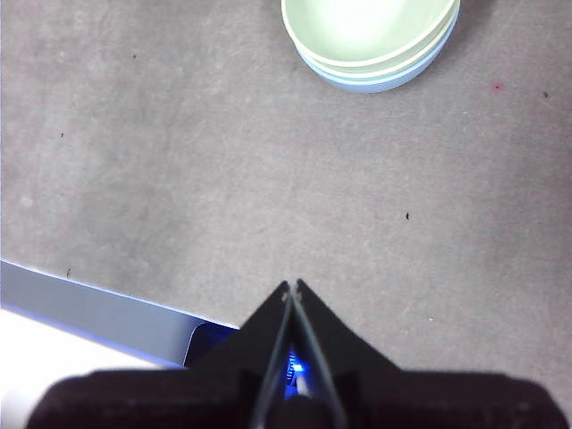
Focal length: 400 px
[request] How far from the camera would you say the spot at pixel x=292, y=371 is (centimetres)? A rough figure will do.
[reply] 15 cm
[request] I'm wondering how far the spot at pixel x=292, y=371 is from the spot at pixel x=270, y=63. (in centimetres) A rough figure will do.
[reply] 34 cm
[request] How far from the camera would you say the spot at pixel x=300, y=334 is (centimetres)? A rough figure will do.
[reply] 11 cm
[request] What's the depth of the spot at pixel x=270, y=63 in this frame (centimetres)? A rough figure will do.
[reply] 41 cm
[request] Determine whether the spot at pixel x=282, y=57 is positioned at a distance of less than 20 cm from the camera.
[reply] nope
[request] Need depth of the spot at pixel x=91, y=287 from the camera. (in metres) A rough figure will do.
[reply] 0.42 m
